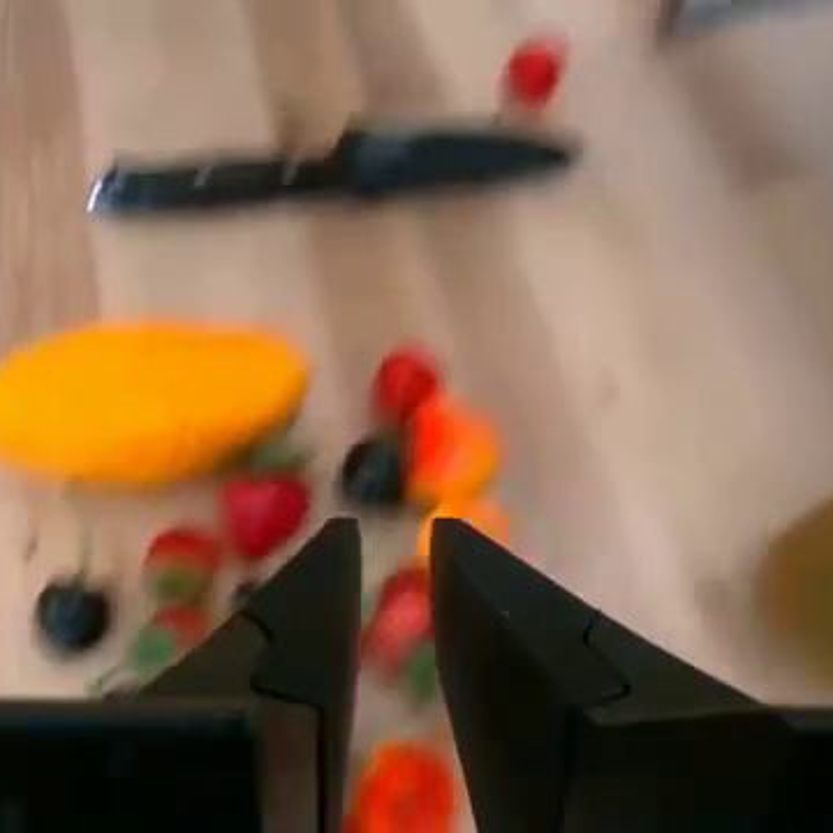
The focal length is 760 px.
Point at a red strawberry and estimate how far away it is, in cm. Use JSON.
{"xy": [264, 500], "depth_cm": 24.2}
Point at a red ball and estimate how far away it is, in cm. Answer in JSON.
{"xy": [537, 61], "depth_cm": 32.0}
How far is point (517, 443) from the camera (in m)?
0.272
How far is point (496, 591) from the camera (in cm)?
8.1
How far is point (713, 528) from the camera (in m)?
0.254
